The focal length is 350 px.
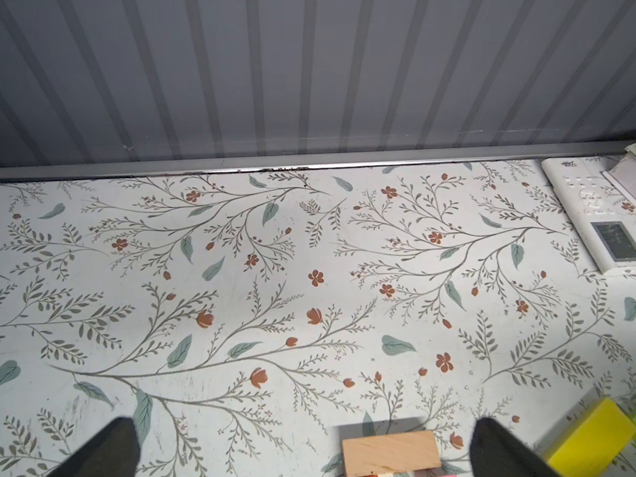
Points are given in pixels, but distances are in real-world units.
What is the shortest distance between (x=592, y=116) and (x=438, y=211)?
0.952 ft

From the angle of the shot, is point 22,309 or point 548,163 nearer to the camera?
point 22,309

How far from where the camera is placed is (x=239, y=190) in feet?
1.38

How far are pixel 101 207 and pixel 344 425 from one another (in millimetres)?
337

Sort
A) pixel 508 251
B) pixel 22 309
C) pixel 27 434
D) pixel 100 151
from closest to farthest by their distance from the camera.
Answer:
pixel 27 434 → pixel 22 309 → pixel 508 251 → pixel 100 151

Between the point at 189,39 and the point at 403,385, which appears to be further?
the point at 189,39

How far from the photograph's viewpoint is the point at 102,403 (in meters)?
0.29

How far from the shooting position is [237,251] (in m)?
0.38

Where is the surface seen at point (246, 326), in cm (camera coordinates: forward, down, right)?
(33.4, 7.9, -6.9)

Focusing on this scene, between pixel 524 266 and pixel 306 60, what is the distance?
12.65 inches

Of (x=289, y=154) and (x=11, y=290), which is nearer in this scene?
(x=11, y=290)

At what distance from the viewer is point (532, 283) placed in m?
0.39

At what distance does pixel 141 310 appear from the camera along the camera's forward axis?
0.33 m

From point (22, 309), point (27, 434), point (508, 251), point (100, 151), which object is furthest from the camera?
point (100, 151)

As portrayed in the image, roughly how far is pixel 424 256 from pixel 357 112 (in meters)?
0.19

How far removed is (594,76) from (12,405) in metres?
0.70

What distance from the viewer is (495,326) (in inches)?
14.08

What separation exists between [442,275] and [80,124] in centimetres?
45.0

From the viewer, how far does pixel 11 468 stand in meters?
0.26

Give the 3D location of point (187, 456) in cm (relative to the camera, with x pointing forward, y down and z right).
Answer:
(27.5, 16.2, -10.4)

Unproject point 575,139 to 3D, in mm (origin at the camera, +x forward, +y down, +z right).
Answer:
(547, -141, 387)

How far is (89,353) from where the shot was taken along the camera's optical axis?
0.31 meters

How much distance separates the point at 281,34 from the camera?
14.15 inches
